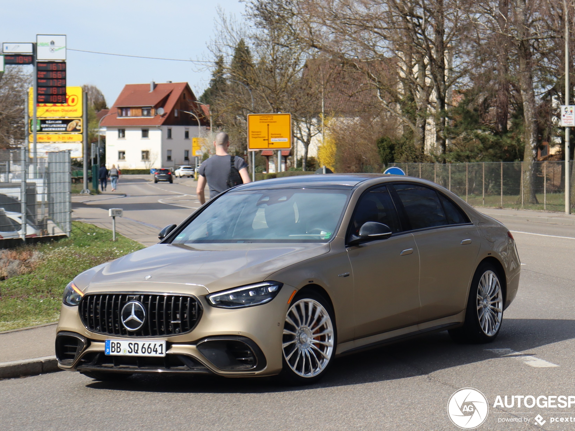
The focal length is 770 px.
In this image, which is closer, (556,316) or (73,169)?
(556,316)

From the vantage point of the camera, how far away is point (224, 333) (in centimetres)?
493

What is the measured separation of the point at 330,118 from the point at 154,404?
152 ft

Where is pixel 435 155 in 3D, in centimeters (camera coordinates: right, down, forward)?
(754, -308, 3958)

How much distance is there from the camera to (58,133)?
50176 mm

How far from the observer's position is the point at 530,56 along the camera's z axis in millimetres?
30807

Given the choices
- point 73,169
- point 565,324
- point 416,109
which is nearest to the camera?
point 565,324

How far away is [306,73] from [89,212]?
18155 millimetres

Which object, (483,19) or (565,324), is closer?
(565,324)

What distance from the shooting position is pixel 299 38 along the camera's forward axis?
116 feet

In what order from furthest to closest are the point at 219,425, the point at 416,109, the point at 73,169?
the point at 73,169 > the point at 416,109 > the point at 219,425

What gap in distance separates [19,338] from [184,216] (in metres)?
19.5

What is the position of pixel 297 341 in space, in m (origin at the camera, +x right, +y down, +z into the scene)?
(0.07, 0.86, 5.24)

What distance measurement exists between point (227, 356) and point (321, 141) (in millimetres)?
50967

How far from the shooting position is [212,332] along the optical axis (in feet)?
16.2

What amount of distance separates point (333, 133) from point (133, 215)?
2145 centimetres

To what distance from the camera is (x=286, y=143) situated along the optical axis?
32721mm

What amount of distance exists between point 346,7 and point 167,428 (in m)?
30.9

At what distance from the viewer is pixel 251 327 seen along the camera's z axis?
4.94 meters

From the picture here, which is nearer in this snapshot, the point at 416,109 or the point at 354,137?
the point at 416,109

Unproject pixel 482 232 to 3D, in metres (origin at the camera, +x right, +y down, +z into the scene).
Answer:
(1.80, 0.16, 7.15)

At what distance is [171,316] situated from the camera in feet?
16.5

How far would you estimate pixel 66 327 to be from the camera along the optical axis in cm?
543
